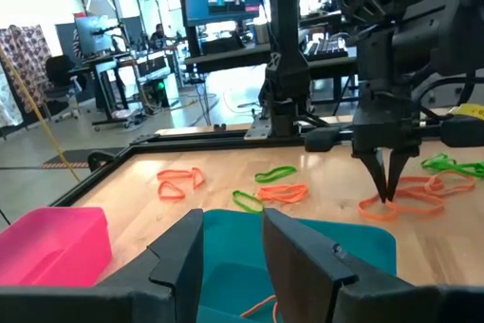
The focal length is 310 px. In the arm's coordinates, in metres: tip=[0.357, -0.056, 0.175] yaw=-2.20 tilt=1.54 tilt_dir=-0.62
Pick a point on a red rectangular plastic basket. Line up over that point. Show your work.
Red rectangular plastic basket: pixel (46, 253)
Spot straight below the gripper: below the picture
Error right in the picture: about -0.265 m
Error up in the picture: about 0.264 m
Picture right, in the arm's axes = (cos(yaw), sin(yaw)) = (cos(-2.20), sin(-2.20)) = (-0.589, -0.808)
Picture up, in the arm's axes = (-sin(yaw), cos(yaw)) = (0.808, -0.589)
Move = error right * picture right + error up * picture up = -0.265 * (-0.589, -0.808) + 0.264 * (0.808, -0.589) = (0.369, 0.059) m
Goal = tip + move = (0.357, -0.056) + (0.369, 0.059) = (0.726, 0.003) m
Length of the move = sqrt(0.369^2 + 0.059^2) = 0.374 m
Lined up before moving (within 0.02 m)? 0.374 >= 0.02, so no
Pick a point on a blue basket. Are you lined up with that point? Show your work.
Blue basket: pixel (236, 284)
Spot straight below the gripper: below the picture
Error right in the picture: about -0.004 m
Error up in the picture: about 0.162 m
Picture right, in the arm's axes = (cos(yaw), sin(yaw)) = (cos(-2.20), sin(-2.20)) = (-0.589, -0.808)
Picture up, in the arm's axes = (-sin(yaw), cos(yaw)) = (0.808, -0.589)
Move = error right * picture right + error up * picture up = -0.004 * (-0.589, -0.808) + 0.162 * (0.808, -0.589) = (0.133, -0.092) m
Goal = tip + move = (0.357, -0.056) + (0.133, -0.092) = (0.490, -0.148) m
Length of the move = sqrt(0.133^2 + (-0.092)^2) = 0.162 m
Lined up (within 0.02 m)? 0.162 >= 0.02, so no
